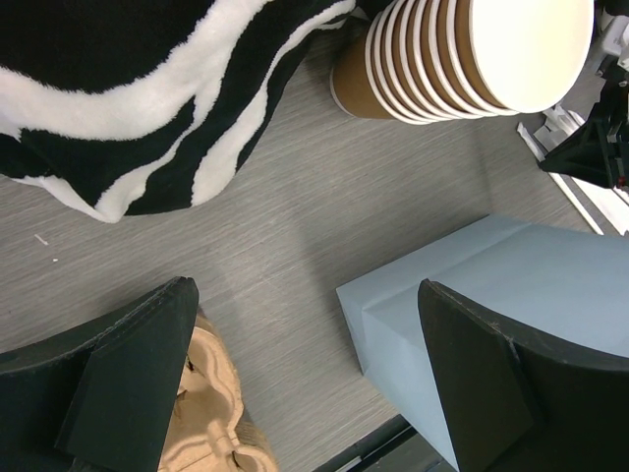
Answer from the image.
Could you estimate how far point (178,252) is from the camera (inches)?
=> around 12.7 inches
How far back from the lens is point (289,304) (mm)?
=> around 371 millimetres
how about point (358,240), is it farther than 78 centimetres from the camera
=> nope
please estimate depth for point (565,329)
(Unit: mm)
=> around 244 millimetres
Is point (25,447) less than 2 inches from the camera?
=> nope
